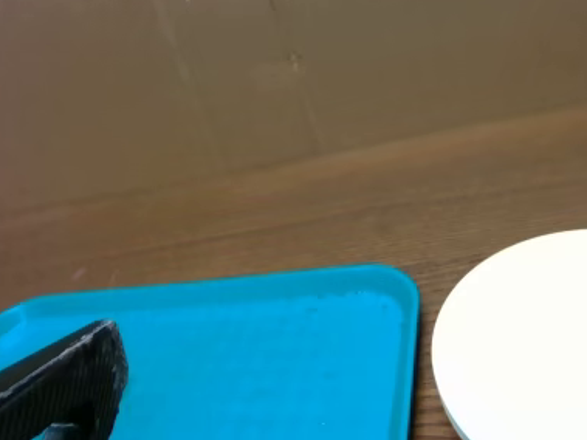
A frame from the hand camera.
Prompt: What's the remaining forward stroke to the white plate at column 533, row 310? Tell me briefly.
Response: I'd say 7.1 inches.

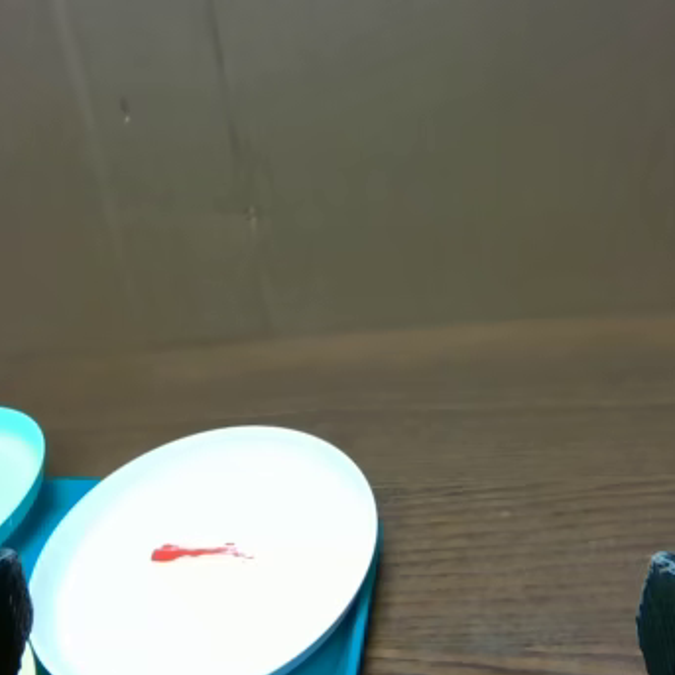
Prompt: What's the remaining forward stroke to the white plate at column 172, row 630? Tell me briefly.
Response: I'd say 5.9 inches.

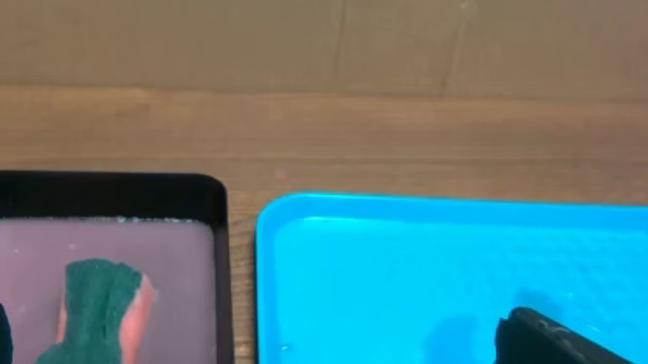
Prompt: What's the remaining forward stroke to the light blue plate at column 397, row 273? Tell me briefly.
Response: I'd say 8.1 inches.

